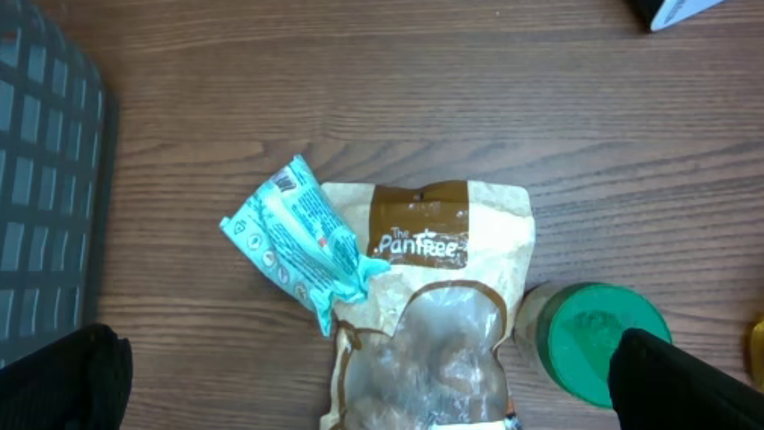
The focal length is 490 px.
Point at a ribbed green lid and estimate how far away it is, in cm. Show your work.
Position in the image: (592, 309)
Endpoints: (556, 379), (636, 292)
Apparent span = sqrt((636 - 556)**2 + (379 - 292)**2) = 118 px
Physical span ~ 6.4 cm
Distance = focal length * physical span / apparent span = 490 * 6.4 / 118 = 26.6 cm
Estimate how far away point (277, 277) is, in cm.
32.8
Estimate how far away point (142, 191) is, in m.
0.39
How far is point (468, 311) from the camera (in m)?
0.33
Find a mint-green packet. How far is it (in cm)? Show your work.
Position in the image: (286, 230)
Endpoints: (271, 281), (340, 220)
Apparent span = sqrt((340 - 271)**2 + (281 - 220)**2) = 92 px
Physical span ~ 6.2 cm
Distance = focal length * physical span / apparent span = 490 * 6.2 / 92 = 33.0 cm
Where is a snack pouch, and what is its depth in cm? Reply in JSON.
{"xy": [421, 397], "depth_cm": 30.9}
